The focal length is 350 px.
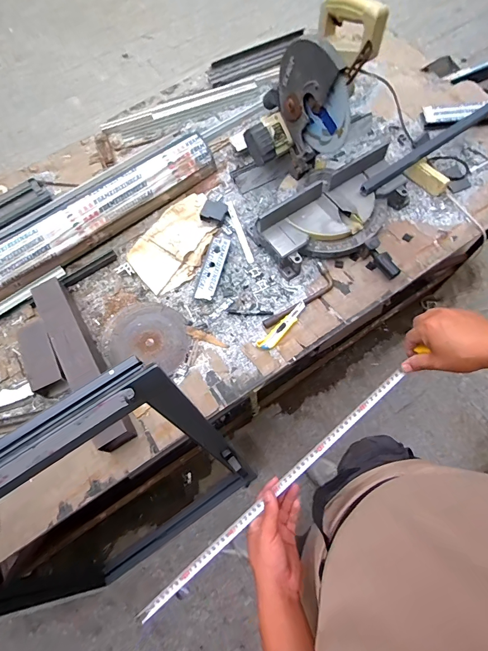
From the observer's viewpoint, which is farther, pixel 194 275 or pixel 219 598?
pixel 219 598

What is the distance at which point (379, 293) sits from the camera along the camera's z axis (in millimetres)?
1002

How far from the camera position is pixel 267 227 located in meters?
0.991

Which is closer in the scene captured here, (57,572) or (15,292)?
(15,292)

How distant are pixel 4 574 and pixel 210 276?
126.0 cm

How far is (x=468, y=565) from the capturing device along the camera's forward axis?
11.17 inches

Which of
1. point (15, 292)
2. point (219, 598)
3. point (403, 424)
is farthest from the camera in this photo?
point (403, 424)

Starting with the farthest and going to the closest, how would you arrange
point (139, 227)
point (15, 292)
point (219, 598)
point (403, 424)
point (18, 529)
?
point (403, 424) > point (219, 598) > point (139, 227) > point (15, 292) > point (18, 529)

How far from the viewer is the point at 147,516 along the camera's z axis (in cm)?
144.1

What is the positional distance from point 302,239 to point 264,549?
77.0cm

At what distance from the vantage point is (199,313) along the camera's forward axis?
3.389 ft

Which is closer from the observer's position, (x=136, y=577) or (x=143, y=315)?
(x=143, y=315)

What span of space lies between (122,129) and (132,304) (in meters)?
0.707

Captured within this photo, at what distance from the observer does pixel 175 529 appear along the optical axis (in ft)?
4.686

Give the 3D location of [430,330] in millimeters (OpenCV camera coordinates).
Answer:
(286, 8, 533)

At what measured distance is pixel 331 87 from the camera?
0.790 meters

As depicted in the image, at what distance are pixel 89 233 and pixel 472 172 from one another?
124.6cm

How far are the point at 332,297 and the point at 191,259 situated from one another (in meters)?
0.450

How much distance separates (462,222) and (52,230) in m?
1.248

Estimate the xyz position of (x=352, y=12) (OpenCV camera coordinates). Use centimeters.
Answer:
(23.1, -67.1, 74.5)

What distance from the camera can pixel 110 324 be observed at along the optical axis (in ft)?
3.423

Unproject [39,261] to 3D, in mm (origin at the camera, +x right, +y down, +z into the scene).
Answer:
(-606, -191, 1033)

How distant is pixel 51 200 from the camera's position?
119.3cm
